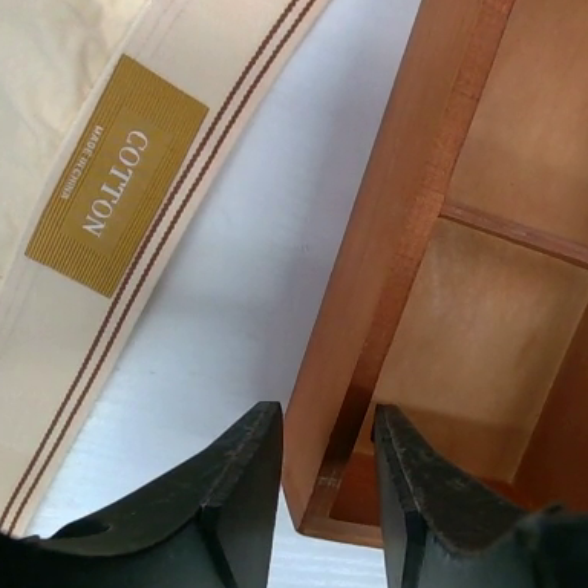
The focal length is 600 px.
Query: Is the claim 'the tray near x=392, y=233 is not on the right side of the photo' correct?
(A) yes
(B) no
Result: B
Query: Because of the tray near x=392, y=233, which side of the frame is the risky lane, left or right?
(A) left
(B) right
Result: B
